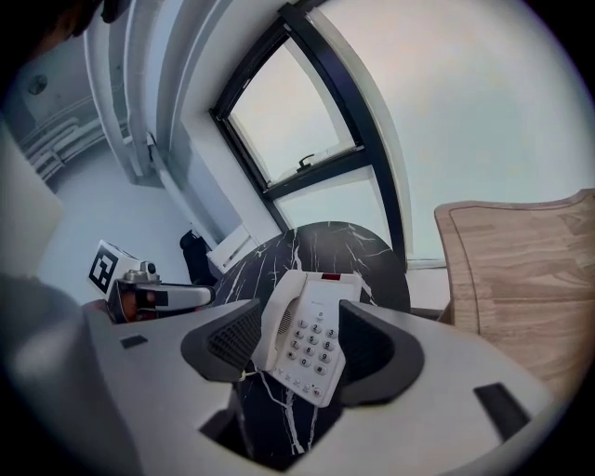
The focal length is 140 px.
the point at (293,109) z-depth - 25.3 inches
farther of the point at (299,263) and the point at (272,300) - The point at (299,263)
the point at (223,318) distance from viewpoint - 2.4 inches
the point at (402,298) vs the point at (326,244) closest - The point at (402,298)
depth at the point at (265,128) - 32.0 inches
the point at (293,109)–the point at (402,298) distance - 37.9 inches
